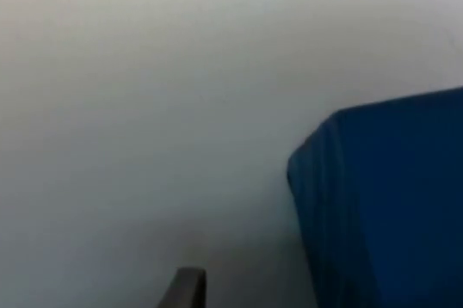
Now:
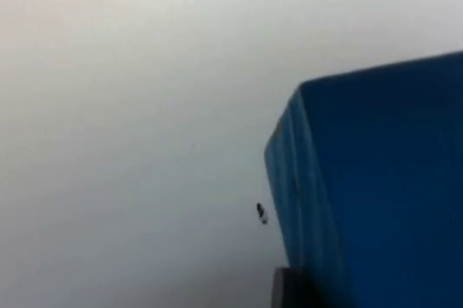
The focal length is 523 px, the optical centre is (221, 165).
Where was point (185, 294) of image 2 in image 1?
[197, 248]
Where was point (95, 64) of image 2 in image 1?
out of view
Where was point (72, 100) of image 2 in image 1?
[86, 14]
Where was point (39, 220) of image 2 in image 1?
[36, 147]
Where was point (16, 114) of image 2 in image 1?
[20, 23]
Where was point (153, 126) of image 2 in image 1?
[177, 54]
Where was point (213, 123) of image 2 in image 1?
[246, 59]
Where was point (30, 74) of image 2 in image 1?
out of view
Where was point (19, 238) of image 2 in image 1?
[12, 165]
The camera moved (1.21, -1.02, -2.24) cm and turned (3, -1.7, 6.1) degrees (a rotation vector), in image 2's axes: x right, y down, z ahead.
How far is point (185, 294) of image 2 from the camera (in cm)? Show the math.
In image 1: (197, 248)
Lens distortion: small
With the camera's turn undone = (197, 248) rotated by (-3, 1.7, -6.1) degrees = (223, 278)
Disparity in x = 223 - 185 = 38 px
Pixels from centre = 223 - 221 = 2 px
Depth = (focal length * move right - pixels from centre * move ahead) / disparity = (523 * 1.21 - 2 * (-2.24)) / 38 = (632.83 - (-4.48)) / 38 = 637.31 / 38 = 16.8 cm
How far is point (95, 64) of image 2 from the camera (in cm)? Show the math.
In image 1: out of view, so can't triangulate
Depth by eye ~ 18.9 cm
